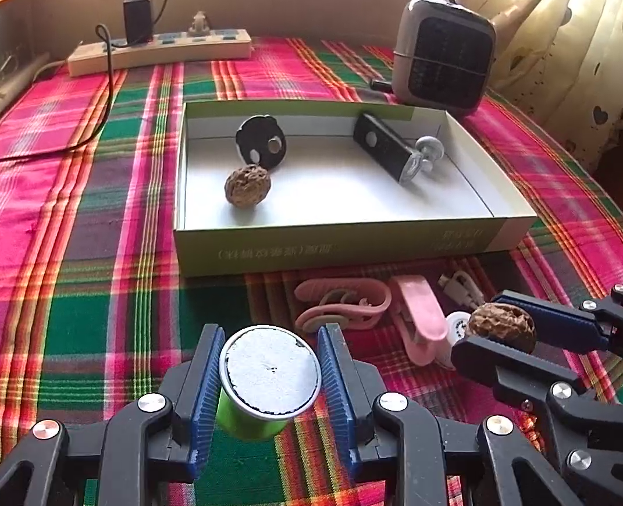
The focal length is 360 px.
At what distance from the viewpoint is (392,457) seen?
0.070 meters

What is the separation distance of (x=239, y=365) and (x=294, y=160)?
0.201 meters

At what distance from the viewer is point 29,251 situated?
0.179 meters

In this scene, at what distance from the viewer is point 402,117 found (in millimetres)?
310

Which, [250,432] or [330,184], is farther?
[330,184]

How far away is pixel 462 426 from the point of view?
3.01 inches

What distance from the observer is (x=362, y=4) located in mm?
543

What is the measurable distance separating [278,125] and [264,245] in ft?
0.409

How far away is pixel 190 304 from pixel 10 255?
5.27 inches

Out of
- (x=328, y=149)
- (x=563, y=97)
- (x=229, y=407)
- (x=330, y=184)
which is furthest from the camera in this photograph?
(x=563, y=97)

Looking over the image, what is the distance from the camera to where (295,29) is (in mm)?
558

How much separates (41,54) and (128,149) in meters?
0.455

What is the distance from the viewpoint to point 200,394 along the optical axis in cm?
8.4

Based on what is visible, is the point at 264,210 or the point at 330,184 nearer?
the point at 264,210

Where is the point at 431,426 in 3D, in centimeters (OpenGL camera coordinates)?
(2.9, -4.0, -7.3)

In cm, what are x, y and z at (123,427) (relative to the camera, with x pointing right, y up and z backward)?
(-4.1, -4.0, -6.6)

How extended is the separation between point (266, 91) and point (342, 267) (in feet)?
0.796

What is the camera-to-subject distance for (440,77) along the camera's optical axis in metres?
0.356

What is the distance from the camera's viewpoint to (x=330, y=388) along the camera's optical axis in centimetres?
9.7

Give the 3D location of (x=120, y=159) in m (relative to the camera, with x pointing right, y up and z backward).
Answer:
(-0.152, 0.075, -0.251)

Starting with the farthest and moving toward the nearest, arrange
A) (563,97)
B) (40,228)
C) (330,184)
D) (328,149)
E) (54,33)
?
(563,97) → (54,33) → (328,149) → (330,184) → (40,228)

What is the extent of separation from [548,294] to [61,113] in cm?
48.0
